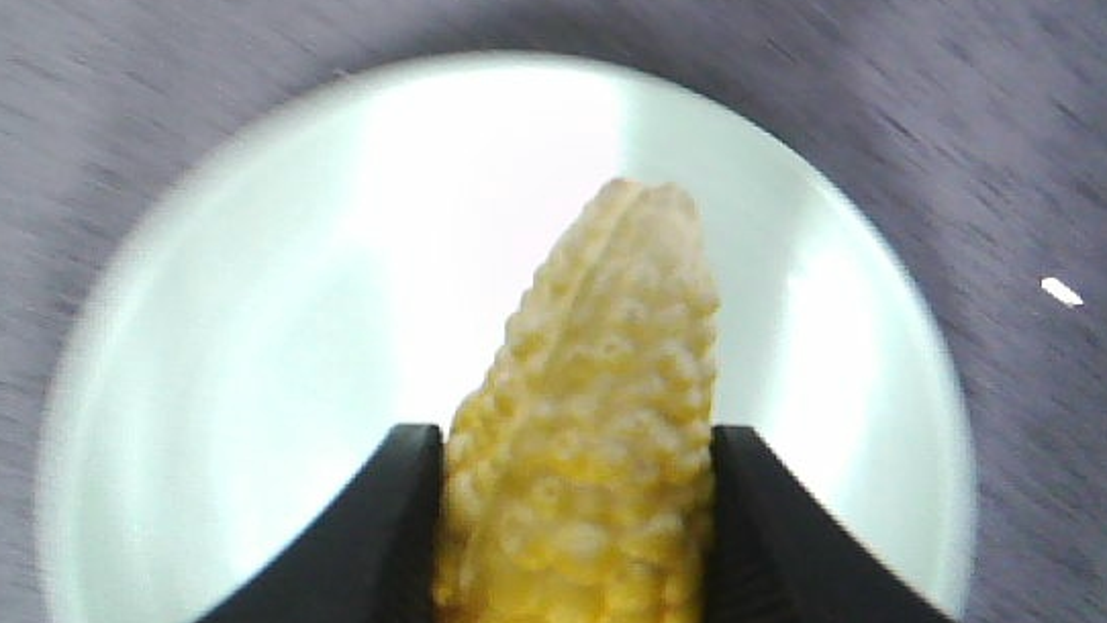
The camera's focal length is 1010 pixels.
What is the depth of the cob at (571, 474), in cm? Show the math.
Real size ~ 2.9 cm
Edges: (446, 473), (711, 477)
Size in the image = sqrt((711 - 446)**2 + (477 - 473)**2) = 265 px
Distance from the camera = focal length * real size / size in the image = 1010 * 2.9 / 265 = 11.1 cm
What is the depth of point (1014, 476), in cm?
24.3
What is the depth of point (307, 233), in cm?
23.1
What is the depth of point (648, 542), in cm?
10.2
